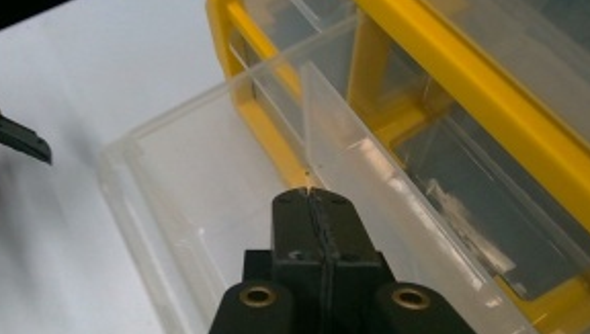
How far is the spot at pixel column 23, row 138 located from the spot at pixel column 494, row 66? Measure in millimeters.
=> They're about 294 mm apart.
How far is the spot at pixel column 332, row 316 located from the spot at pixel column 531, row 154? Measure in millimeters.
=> They're about 74 mm apart.
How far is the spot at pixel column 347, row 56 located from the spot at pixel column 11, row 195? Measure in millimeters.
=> They're about 318 mm apart.
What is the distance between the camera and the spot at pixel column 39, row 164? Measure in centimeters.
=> Around 36.6 cm.
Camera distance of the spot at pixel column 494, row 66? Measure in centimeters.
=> I'd estimate 12.4 cm.
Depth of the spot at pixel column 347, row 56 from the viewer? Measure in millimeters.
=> Roughly 174 mm.
